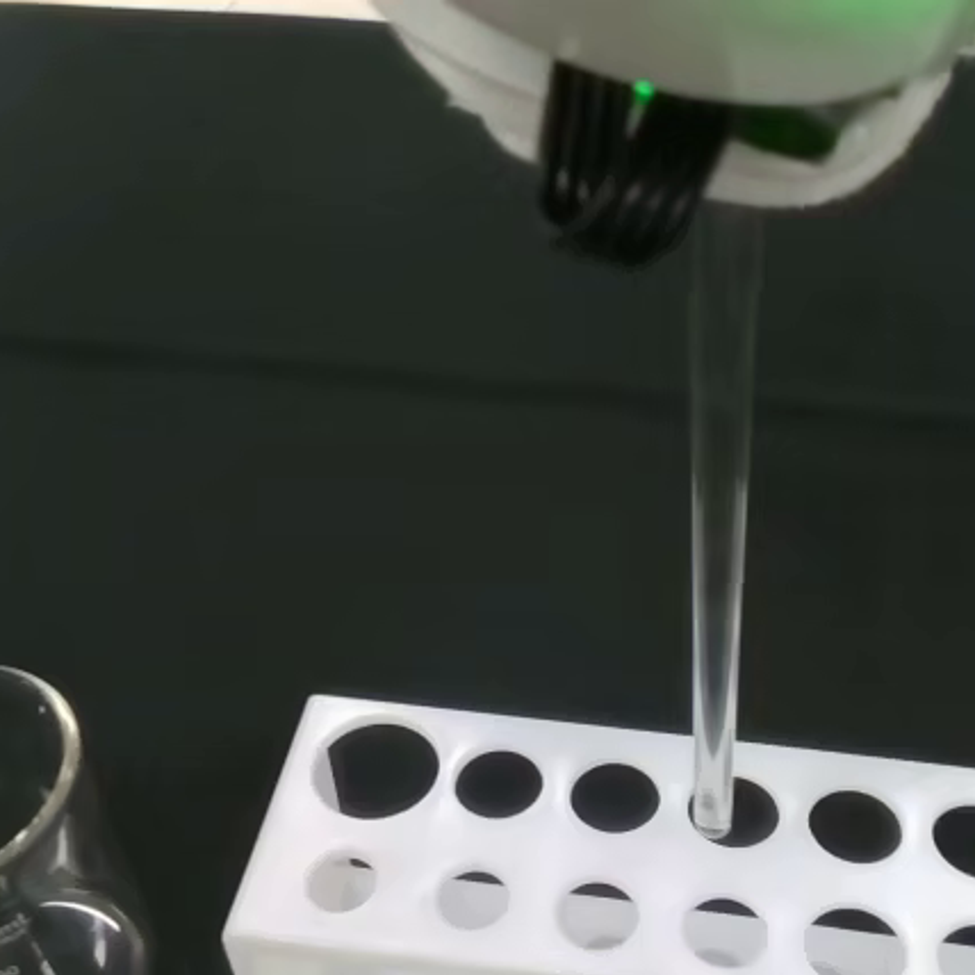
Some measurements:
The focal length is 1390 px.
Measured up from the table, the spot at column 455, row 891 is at 8.3 centimetres.
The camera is 36.5 centimetres above the table.
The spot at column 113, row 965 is 2.2 centimetres above the table.
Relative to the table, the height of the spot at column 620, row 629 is 0.0 centimetres.
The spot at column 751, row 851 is 8.9 centimetres above the table.
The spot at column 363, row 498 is 0.0 centimetres above the table.
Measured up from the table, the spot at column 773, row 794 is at 8.9 centimetres.
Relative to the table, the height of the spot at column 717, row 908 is 8.5 centimetres.
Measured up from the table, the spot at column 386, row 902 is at 8.9 centimetres.
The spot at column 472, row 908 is 8.0 centimetres above the table.
